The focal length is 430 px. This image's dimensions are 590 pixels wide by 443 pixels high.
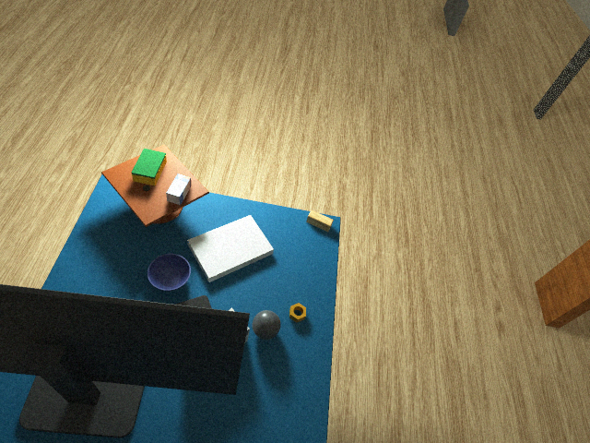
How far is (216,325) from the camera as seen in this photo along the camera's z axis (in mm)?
577

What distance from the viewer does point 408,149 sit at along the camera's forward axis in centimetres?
243.9

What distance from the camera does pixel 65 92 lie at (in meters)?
2.272

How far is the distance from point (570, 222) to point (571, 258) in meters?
0.597

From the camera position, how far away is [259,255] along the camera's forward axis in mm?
1125

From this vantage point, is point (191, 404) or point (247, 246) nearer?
point (191, 404)

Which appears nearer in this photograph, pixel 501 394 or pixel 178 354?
pixel 178 354

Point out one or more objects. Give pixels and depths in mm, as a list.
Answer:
- sponge [148,167]: 1097 mm
- box [230,247]: 1124 mm
- ball [266,325]: 972 mm

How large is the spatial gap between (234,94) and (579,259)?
6.235ft

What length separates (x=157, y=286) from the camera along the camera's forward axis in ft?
3.386

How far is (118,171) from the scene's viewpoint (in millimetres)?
1118

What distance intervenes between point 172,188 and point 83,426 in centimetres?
54.8

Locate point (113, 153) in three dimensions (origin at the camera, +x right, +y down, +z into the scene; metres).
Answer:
(-0.879, -0.329, 2.079)

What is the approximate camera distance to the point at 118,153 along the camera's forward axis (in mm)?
2083

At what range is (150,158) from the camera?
3.662 feet

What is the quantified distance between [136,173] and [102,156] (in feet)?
3.691

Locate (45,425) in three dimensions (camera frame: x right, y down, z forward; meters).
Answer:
(-0.487, 0.397, 0.837)

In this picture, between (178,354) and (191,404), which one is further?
(191,404)
